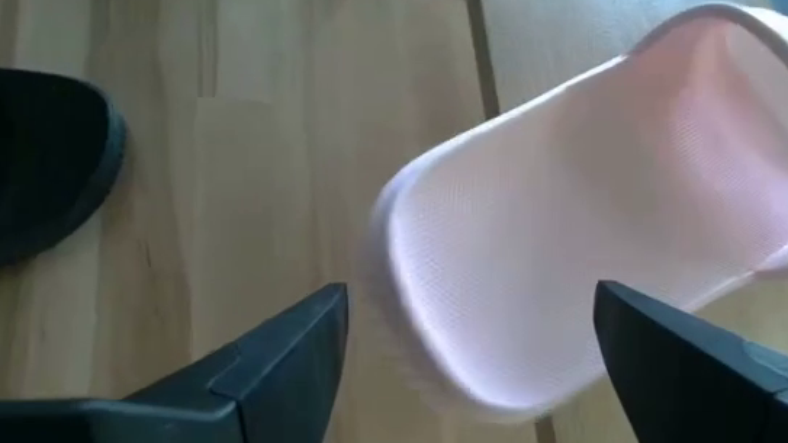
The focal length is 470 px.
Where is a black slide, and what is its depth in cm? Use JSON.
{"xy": [41, 124], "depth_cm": 22.8}
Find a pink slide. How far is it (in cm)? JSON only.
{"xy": [679, 177], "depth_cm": 17.8}
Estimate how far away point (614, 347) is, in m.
0.10
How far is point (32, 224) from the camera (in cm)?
22.0
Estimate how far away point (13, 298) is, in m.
0.22
